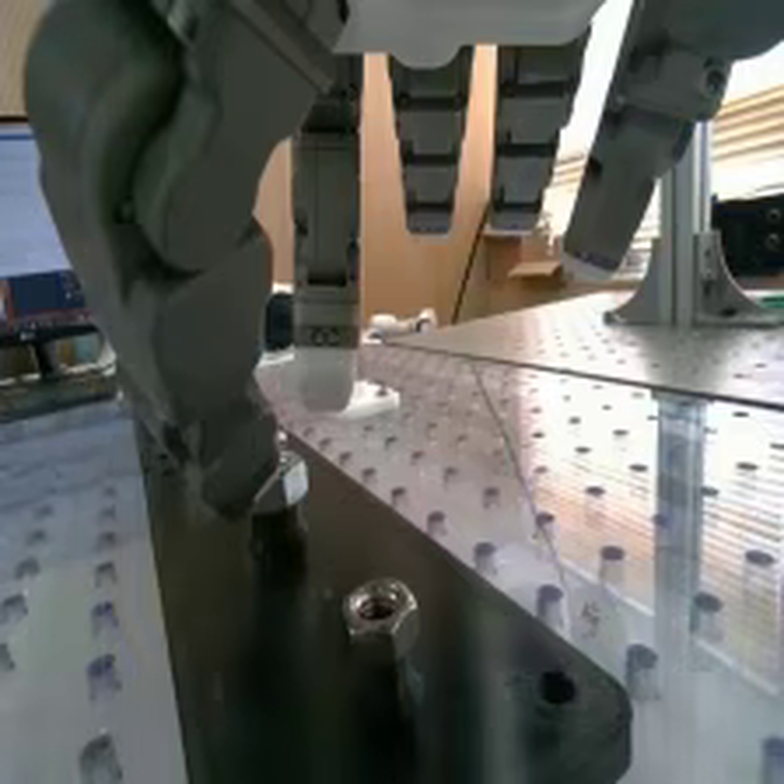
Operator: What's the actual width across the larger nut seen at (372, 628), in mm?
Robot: Approx. 12 mm.
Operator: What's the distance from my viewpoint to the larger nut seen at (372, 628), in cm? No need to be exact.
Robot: Approx. 8 cm.
